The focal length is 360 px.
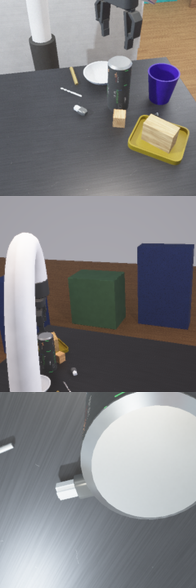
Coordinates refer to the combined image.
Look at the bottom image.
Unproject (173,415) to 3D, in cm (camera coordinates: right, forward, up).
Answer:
(2.5, 11.8, 2.5)

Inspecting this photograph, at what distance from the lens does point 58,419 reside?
0.859ft

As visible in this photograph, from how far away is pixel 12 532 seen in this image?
316 mm

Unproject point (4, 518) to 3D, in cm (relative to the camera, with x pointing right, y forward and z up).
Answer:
(-7.7, 30.9, -2.4)

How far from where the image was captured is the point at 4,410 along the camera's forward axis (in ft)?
0.848

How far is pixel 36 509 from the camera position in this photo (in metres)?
0.303

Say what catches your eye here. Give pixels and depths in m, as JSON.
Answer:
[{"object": "can", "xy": [147, 434], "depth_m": 0.122}, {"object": "plug", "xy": [73, 488], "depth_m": 0.278}]

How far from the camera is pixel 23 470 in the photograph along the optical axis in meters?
0.284

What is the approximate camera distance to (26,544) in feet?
1.062

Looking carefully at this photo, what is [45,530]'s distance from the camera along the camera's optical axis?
0.315 meters

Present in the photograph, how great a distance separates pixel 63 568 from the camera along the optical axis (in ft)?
1.112
